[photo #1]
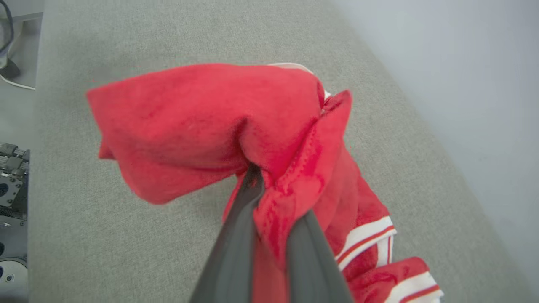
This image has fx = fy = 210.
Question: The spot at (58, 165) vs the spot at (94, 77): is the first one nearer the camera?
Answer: Yes.

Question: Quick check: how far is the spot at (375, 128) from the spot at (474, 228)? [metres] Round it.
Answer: 0.17 m.

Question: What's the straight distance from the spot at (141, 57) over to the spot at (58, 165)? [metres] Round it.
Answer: 0.15 m.

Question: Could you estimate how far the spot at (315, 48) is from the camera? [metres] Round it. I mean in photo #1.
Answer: 0.32 m.

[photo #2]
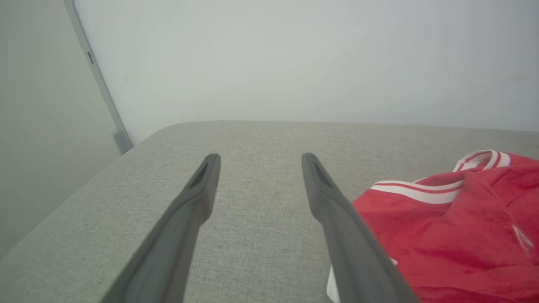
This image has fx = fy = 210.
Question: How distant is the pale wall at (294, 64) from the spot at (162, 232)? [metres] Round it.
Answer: 0.59 m.

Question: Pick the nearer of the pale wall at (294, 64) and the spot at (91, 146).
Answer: The pale wall at (294, 64).

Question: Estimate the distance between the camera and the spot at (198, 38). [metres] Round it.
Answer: 0.59 m.

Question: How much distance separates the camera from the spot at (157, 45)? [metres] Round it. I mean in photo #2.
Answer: 0.62 m.

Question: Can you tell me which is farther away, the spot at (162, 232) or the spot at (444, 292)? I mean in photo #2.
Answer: The spot at (444, 292).

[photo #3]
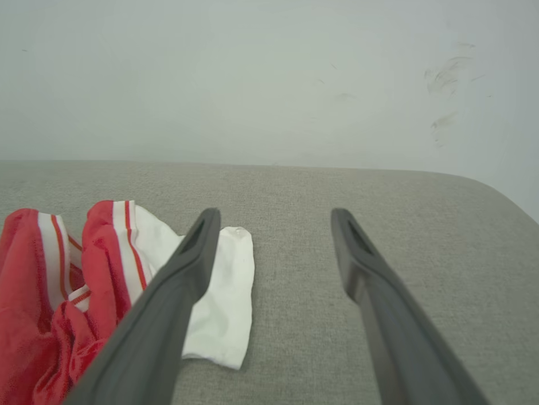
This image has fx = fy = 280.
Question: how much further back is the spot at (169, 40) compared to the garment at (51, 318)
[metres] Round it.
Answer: 0.35 m.

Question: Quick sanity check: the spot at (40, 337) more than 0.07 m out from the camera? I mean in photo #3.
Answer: Yes.

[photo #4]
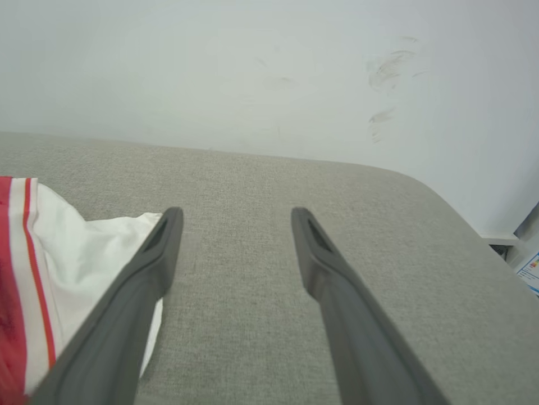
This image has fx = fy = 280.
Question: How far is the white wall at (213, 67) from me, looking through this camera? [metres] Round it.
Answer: 0.50 m.

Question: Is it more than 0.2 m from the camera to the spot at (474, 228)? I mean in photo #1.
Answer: Yes.

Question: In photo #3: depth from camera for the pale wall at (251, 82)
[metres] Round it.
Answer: 0.55 m.

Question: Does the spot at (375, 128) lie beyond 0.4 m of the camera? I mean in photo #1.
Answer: No.

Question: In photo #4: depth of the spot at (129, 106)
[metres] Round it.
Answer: 0.52 m.

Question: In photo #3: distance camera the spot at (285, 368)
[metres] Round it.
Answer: 0.18 m.

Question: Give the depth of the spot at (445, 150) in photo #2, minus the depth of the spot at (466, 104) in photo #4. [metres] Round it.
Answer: -0.27 m.

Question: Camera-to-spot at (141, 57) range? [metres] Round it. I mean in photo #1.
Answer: 0.26 m.

